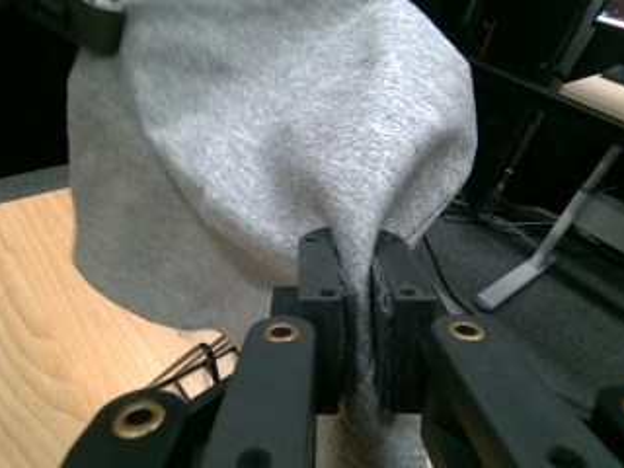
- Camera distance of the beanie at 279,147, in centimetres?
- 14.3 cm
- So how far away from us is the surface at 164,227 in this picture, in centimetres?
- 18.7 cm
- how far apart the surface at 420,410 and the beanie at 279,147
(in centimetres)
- 9.4 cm
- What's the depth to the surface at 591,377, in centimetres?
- 131.0 cm
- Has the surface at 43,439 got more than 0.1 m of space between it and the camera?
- yes
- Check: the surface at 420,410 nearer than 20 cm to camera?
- yes
